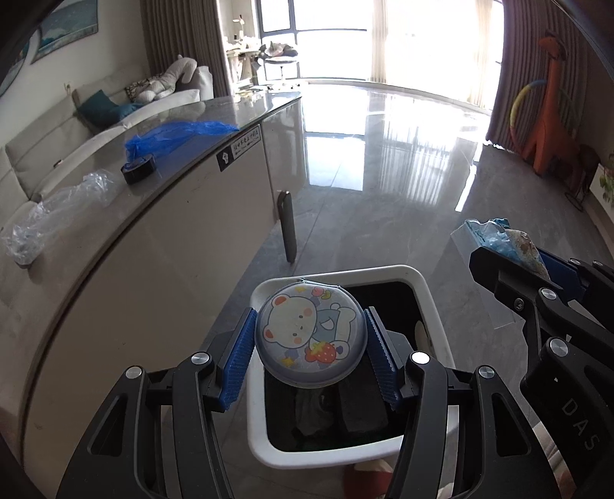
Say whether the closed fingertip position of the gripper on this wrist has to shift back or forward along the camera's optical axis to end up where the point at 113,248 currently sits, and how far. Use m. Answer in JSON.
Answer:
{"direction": "forward", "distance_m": 0.041}

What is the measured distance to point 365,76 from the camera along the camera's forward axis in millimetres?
2760

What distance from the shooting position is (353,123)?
60.12 inches

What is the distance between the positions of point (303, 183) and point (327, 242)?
0.195 m

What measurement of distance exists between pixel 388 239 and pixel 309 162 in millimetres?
612

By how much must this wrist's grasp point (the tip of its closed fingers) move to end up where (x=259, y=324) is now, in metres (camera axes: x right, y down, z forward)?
(-0.023, -0.002, -0.020)

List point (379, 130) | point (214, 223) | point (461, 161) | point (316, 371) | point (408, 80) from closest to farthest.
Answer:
point (316, 371)
point (214, 223)
point (461, 161)
point (379, 130)
point (408, 80)

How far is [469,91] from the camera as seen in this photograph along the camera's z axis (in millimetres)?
2202

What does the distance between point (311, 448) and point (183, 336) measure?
0.301 meters

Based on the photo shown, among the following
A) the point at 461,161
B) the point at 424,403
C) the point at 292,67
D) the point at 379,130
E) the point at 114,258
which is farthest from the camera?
the point at 292,67

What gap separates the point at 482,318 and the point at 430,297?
17.07 inches

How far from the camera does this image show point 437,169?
1.033 m

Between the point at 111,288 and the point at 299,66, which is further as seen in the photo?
the point at 299,66

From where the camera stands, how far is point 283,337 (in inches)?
4.13

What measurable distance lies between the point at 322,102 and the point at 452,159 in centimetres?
153.7

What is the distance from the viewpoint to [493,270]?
0.072 m

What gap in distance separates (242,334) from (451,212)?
93.6 cm

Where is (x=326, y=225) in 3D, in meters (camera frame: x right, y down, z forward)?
(0.062, -0.103, 0.773)

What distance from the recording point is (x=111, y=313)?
6.94 inches

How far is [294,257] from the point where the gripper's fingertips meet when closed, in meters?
0.544

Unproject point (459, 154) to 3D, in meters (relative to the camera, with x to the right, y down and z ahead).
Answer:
(0.976, -0.661, 1.191)

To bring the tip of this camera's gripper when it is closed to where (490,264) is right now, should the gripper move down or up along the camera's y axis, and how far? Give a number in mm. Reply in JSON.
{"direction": "up", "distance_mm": 32}

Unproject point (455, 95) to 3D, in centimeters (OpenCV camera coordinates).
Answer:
(219.8, -239.6, 237.3)

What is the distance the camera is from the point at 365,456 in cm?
14.5

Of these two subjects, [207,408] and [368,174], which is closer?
[207,408]

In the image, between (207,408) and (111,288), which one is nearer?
(207,408)

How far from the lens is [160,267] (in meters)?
0.242
